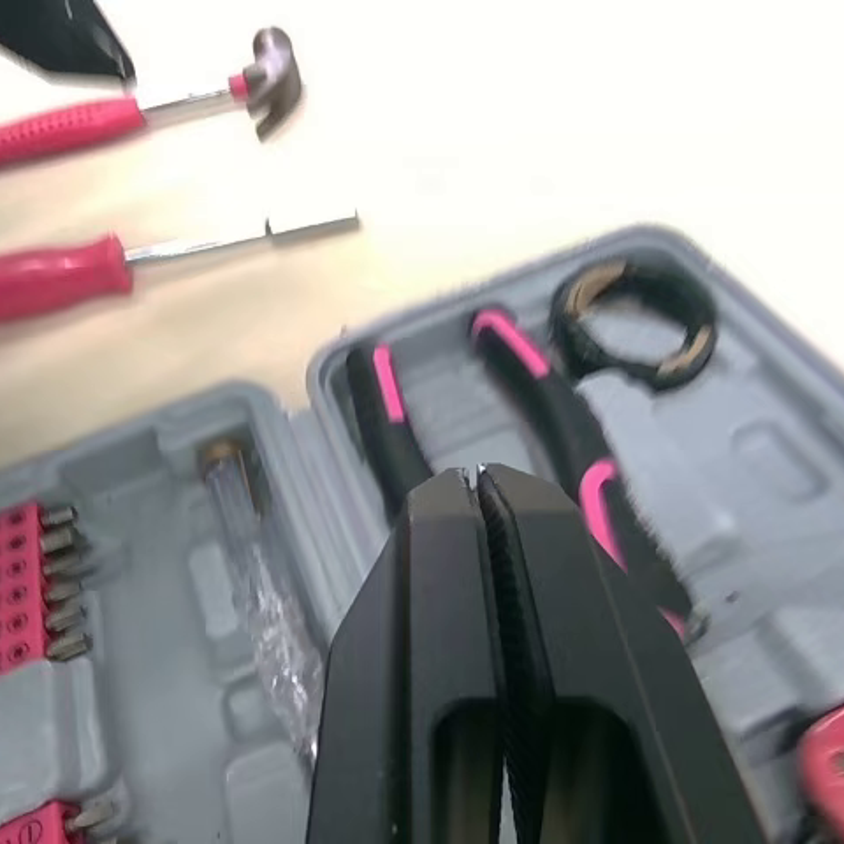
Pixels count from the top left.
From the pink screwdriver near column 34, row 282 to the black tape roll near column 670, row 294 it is 219 millimeters.
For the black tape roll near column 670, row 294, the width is 46 millimeters.
